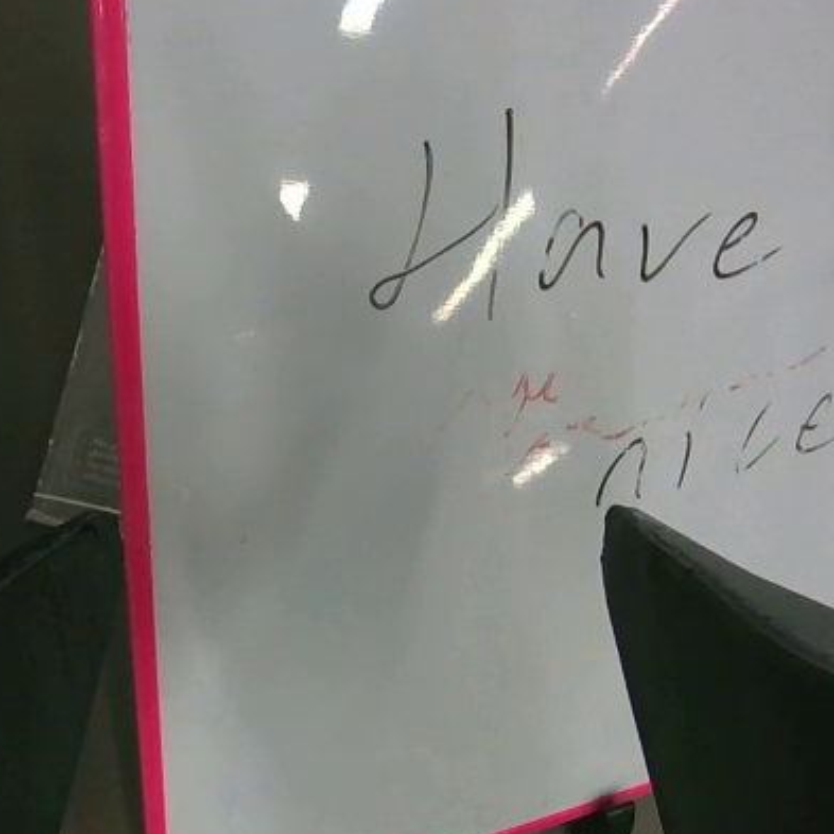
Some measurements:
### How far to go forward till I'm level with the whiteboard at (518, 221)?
7.6 cm.

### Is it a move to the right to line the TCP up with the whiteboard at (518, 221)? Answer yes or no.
Yes.

